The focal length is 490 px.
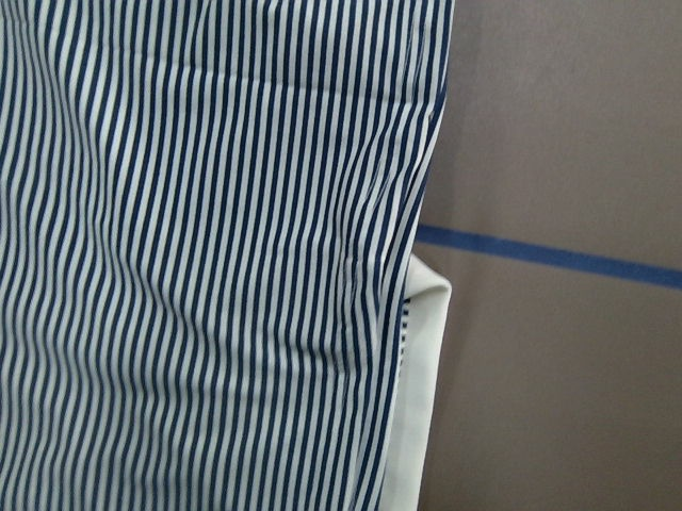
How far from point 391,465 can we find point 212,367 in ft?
0.346

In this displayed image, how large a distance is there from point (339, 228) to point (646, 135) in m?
0.168

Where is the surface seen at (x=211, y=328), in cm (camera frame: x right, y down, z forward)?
(-6.7, 3.8, 25.3)

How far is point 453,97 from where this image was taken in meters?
0.257

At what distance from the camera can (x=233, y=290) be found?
255 mm

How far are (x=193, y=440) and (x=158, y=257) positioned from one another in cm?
9.7

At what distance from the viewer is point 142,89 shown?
0.256 meters

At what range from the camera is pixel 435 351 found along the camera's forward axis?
25.2 centimetres

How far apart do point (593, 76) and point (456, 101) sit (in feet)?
0.237

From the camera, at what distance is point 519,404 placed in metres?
0.259

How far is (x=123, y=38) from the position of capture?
0.256 metres

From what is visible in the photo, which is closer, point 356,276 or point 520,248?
point 356,276

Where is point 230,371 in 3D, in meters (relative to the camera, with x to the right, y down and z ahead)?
(-0.057, 0.060, 0.254)

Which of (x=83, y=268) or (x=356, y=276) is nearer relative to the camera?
(x=356, y=276)

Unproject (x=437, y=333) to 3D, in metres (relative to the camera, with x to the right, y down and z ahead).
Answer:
(0.048, 0.041, 0.251)

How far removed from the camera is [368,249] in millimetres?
240

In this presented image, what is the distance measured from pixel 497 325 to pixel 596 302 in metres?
0.053

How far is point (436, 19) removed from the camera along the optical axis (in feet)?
0.826

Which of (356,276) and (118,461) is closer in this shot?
(356,276)

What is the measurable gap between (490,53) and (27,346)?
288 mm

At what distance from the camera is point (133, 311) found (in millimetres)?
258
